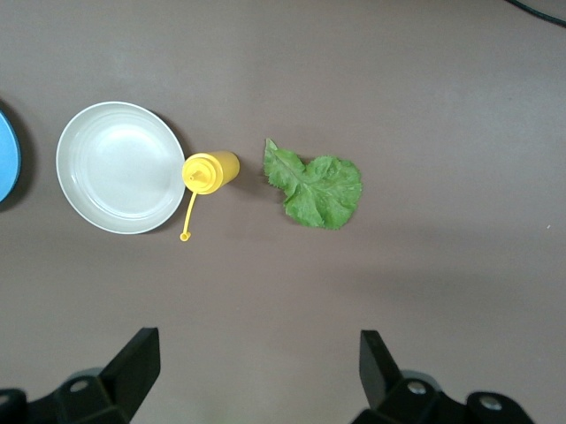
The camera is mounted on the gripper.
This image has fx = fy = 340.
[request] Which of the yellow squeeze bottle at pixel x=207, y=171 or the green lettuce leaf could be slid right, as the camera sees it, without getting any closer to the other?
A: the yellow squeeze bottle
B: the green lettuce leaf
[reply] B
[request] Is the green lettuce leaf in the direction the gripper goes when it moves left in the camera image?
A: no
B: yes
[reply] A
